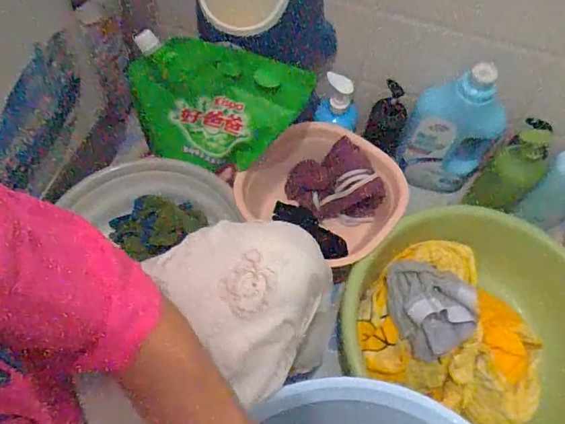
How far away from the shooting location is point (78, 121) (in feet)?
2.480

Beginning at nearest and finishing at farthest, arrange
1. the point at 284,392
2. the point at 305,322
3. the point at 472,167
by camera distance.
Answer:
the point at 305,322 < the point at 284,392 < the point at 472,167

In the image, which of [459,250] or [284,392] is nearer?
[284,392]

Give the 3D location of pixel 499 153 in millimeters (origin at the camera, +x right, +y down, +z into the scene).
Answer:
(401, -107, 836)

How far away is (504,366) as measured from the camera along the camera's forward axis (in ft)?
2.232

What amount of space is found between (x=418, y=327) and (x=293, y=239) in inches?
14.17

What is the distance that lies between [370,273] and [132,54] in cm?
50.5

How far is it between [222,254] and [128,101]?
448 mm

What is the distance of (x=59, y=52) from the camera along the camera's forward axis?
66.8 cm

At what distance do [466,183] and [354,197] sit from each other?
0.829 ft

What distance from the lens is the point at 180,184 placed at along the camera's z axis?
798 millimetres

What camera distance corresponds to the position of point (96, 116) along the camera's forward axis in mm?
751

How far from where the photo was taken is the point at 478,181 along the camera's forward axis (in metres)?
0.893

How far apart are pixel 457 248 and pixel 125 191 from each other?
1.936 ft

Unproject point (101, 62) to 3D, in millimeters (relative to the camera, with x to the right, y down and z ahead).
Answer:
(-283, -233, 705)

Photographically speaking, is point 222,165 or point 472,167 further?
point 472,167

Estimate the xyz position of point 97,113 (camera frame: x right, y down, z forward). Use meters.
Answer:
(-0.306, -0.163, 0.748)

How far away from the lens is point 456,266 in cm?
75.3

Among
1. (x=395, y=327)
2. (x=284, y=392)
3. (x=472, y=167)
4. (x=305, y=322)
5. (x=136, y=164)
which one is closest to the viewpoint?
(x=305, y=322)

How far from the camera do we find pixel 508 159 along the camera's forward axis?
0.840 m

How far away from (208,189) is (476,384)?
52.9cm

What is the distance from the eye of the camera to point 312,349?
2.542 ft

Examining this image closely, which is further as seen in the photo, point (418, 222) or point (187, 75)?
point (418, 222)
